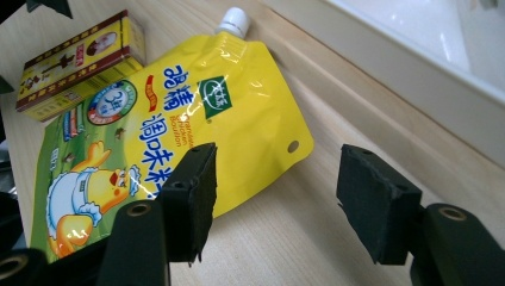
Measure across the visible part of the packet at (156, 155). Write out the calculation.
Physical size ≈ 19.8 cm
Edge pixels: (32, 230), (282, 80)
Size in pixels = sqrt((282 - 32)^2 + (230 - 80)^2) = 292 px
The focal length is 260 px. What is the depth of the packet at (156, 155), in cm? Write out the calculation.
Distance = focal length * physical size / size in pixels = 260 * 19.8 / 292 = 17.6 cm
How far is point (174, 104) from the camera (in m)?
0.175
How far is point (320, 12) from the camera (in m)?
0.139
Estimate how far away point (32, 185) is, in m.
0.217
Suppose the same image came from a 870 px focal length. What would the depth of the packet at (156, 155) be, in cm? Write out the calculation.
Distance = focal length * physical size / size in pixels = 870 * 19.8 / 292 = 59.0 cm
